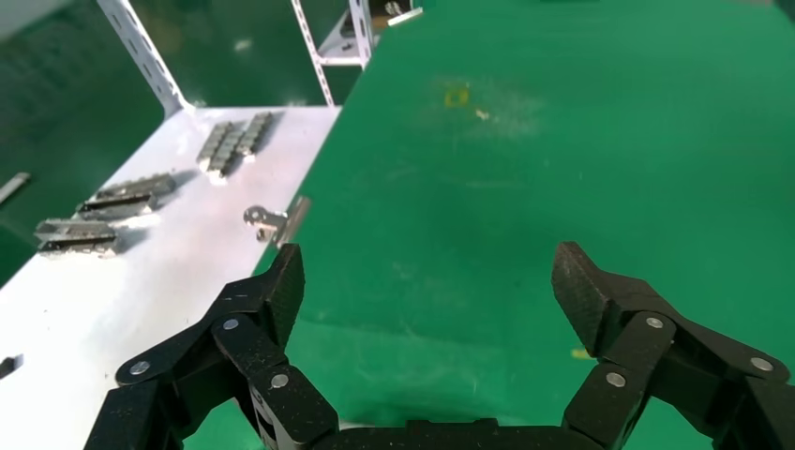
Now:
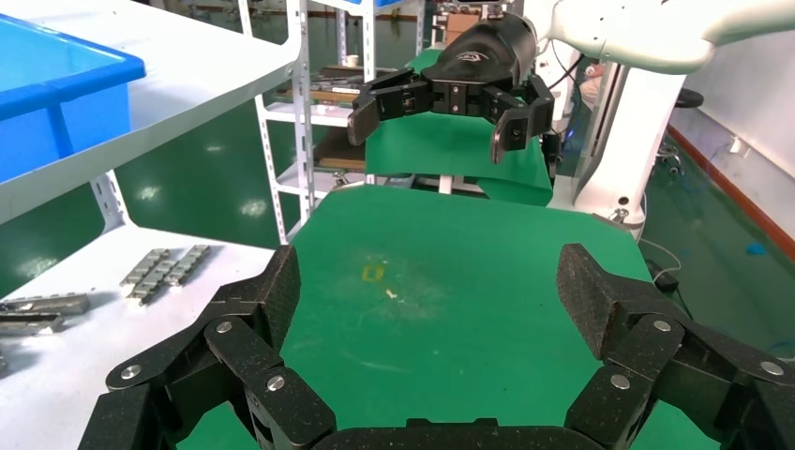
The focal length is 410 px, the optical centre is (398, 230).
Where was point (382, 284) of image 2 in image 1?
[469, 106]
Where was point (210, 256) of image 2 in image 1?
[274, 123]
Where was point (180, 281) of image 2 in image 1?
[252, 150]
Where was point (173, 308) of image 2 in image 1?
[253, 177]
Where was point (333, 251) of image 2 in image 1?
[406, 83]
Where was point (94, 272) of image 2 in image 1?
[169, 154]
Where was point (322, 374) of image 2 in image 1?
[426, 199]
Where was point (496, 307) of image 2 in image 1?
[609, 109]
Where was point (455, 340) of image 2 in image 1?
[567, 148]
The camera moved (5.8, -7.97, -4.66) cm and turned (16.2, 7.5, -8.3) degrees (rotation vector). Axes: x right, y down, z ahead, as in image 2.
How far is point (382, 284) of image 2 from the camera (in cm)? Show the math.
Same point in image 1: (469, 106)
Lens distortion: small
Corrected for the turn = (469, 106) rotated by (-16.2, -7.5, 8.3) degrees = (421, 233)
Parallax in y = 233 - 284 = -51 px
Pixels from centre = 233 - 230 = 3 px
Depth = (focal length · move down - pixels from centre · move ahead) / parallax = (410 · (-7.97) - 3 · (-4.66)) / (-51) = (-3267.7 - (-13.98)) / (-51) = -3253.72 / (-51) = 63.8 cm
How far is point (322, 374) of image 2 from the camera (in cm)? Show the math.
Same point in image 1: (426, 199)
Lens distortion: small
Corrected for the turn = (426, 199) rotated by (-16.2, -7.5, 8.3) degrees = (368, 316)
Parallax in y = 316 - 374 = -58 px
Pixels from centre = 316 - 230 = 86 px
Depth = (focal length · move down - pixels from centre · move ahead) / parallax = (410 · (-7.97) - 86 · (-4.66)) / (-58) = (-3267.7 - (-400.76)) / (-58) = -2866.94 / (-58) = 49.4 cm
